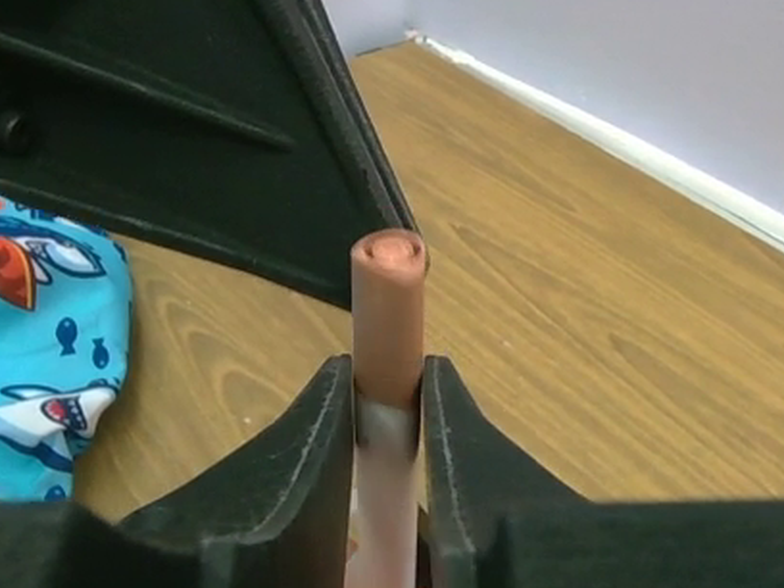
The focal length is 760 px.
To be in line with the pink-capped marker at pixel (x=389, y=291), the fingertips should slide 0.1 cm to the right.
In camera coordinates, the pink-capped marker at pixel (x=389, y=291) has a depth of 12.9 cm.
